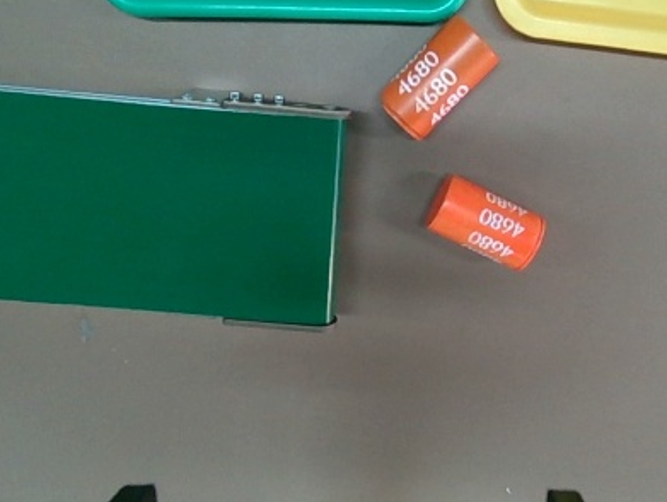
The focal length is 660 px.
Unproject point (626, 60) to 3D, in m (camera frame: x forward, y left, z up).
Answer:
(0.467, -0.215, 0.140)

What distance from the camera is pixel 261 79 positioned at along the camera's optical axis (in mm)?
498

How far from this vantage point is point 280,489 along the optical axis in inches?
24.83

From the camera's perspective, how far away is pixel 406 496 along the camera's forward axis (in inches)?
24.49

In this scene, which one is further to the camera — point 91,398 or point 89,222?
point 91,398

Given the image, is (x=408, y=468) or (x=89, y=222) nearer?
(x=89, y=222)

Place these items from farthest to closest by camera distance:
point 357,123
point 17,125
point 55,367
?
point 55,367
point 357,123
point 17,125

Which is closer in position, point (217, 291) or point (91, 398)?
point (217, 291)

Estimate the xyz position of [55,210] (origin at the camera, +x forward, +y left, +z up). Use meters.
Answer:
(0.471, 0.188, 0.027)

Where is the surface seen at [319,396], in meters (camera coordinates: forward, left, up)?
(0.591, 0.011, -0.130)

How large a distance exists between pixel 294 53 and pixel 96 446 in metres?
0.40

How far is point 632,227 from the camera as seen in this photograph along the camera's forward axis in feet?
1.67

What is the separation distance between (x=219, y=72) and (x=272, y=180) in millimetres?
105

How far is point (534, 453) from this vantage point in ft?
1.94

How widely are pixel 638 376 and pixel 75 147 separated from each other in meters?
0.48

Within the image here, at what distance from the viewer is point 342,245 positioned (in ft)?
1.77

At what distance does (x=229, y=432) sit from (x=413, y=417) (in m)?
0.17

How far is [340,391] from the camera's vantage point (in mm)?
587

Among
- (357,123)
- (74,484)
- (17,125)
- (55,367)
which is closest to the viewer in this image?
(17,125)

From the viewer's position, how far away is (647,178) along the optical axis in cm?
49.5

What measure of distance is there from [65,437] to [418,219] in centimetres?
38.5

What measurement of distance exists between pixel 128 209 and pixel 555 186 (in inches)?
12.43

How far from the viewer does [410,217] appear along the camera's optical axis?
0.53 metres
